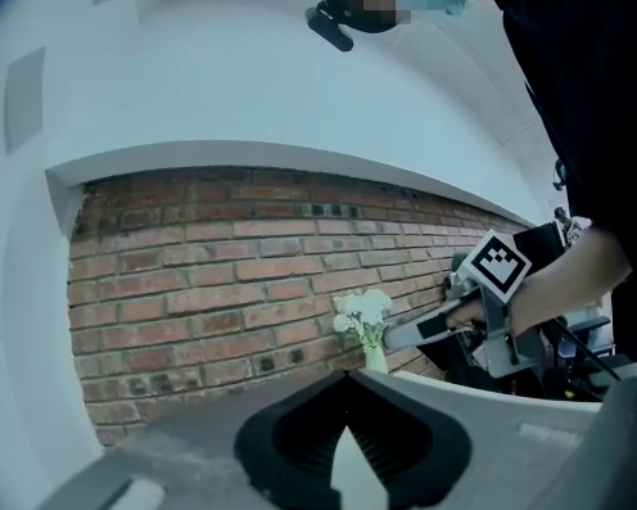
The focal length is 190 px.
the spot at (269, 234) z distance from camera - 20.9 in
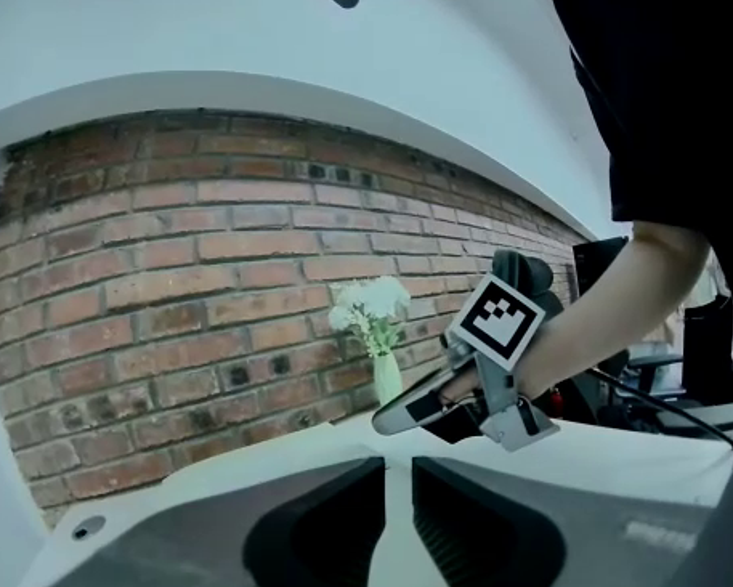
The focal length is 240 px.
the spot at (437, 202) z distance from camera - 28.8 in
